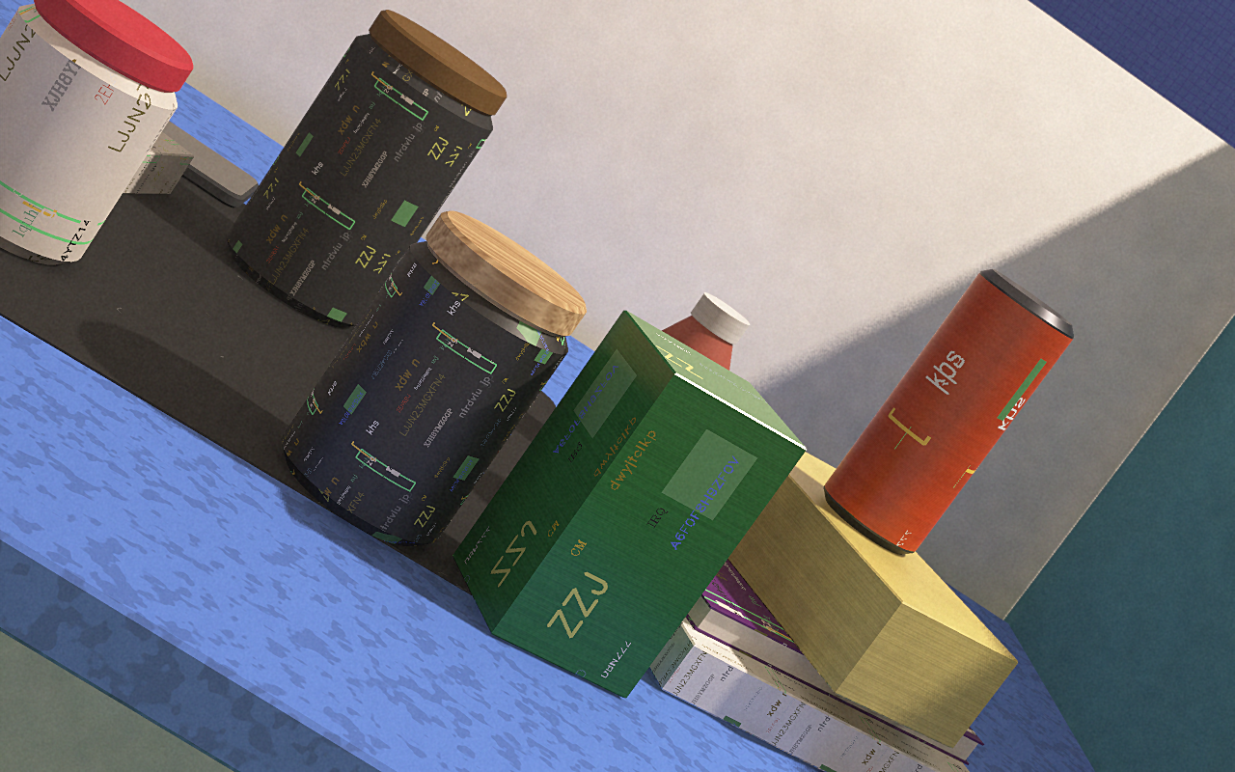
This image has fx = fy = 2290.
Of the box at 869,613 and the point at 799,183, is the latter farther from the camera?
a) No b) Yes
b
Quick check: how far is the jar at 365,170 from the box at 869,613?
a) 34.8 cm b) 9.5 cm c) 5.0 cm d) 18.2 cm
a
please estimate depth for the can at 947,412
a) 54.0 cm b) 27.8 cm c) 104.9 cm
c
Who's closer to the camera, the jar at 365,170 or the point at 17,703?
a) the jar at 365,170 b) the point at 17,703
a
